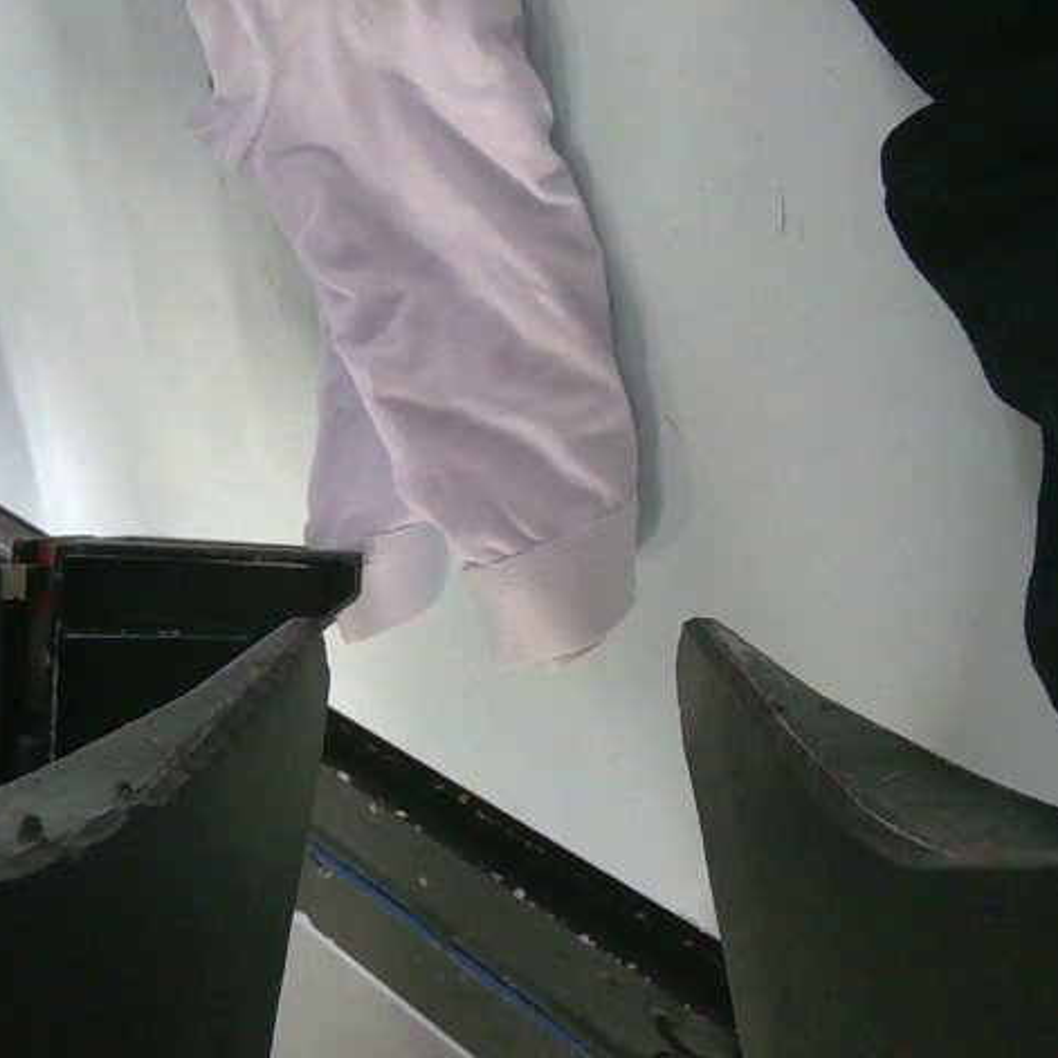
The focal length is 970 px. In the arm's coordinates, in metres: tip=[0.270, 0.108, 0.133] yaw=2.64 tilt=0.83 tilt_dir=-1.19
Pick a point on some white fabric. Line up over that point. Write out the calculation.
White fabric: at (376, 113)
Spot straight below the gripper: (828, 444)
Gap right in the image ≈ -0.128 m
Gap up in the image ≈ 0.075 m
Image right, in the arm's axes = (cos(yaw), sin(yaw)) = (cos(2.64), sin(2.64)) = (-0.877, 0.481)
Image up, in the arm's axes = (-sin(yaw), cos(yaw)) = (-0.481, -0.877)
Move = gap right * image right + gap up * image up = -0.128 * (-0.877, 0.481) + 0.075 * (-0.481, -0.877) = (0.076, -0.127) m
New position = tip + move = (0.270, 0.108) + (0.076, -0.127) = (0.346, -0.019) m
Distance to move = sqrt(0.076^2 + (-0.127)^2) = 0.148 m
Lined up before the move (within 0.02 m)? 0.148 >= 0.02, so no
